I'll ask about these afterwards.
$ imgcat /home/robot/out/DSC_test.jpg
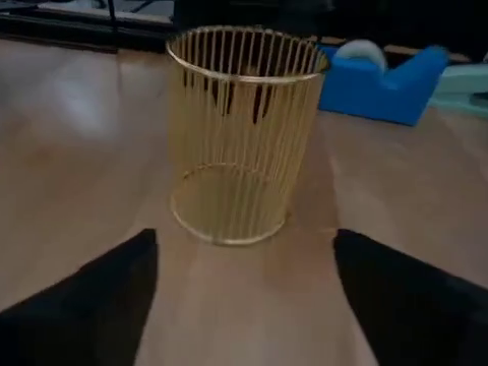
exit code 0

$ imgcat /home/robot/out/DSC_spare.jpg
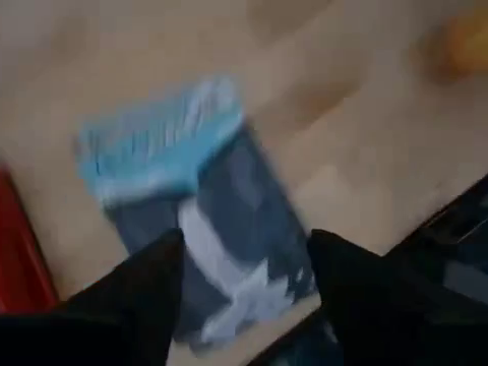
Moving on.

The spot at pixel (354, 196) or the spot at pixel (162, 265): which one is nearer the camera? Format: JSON {"value": "spot at pixel (162, 265)"}
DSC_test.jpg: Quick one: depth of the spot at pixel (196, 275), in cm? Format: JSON {"value_cm": 18}
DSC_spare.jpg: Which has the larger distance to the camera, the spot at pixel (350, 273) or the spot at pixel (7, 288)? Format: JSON {"value": "spot at pixel (7, 288)"}
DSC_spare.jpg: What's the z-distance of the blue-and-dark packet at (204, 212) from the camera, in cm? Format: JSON {"value_cm": 31}
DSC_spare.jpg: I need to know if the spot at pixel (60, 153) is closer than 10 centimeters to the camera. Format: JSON {"value": false}
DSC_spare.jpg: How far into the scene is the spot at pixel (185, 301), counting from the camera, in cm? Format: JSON {"value_cm": 31}
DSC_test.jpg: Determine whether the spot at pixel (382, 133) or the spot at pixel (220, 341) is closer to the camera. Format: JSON {"value": "spot at pixel (220, 341)"}
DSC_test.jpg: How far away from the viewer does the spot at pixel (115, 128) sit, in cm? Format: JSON {"value_cm": 29}
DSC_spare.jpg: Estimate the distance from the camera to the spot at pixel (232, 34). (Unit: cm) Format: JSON {"value_cm": 32}
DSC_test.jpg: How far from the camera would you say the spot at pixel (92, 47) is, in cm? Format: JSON {"value_cm": 43}
